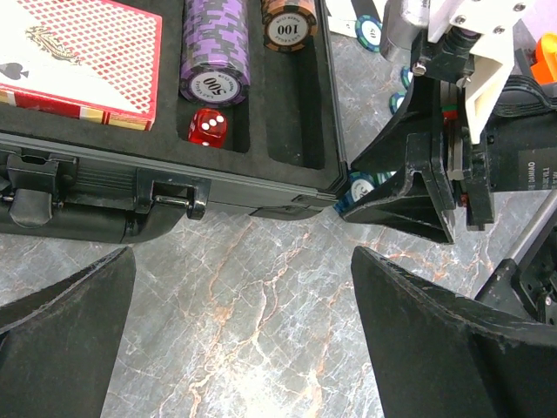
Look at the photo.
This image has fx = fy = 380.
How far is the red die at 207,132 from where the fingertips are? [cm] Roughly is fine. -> 8 centimetres
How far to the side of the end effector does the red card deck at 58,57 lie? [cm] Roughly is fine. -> left 8 centimetres
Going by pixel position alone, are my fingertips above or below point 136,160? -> below
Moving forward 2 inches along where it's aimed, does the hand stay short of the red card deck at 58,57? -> yes
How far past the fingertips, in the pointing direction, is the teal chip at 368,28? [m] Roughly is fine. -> 0.30 metres
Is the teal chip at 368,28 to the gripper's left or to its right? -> right
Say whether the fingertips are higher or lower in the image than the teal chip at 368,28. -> lower
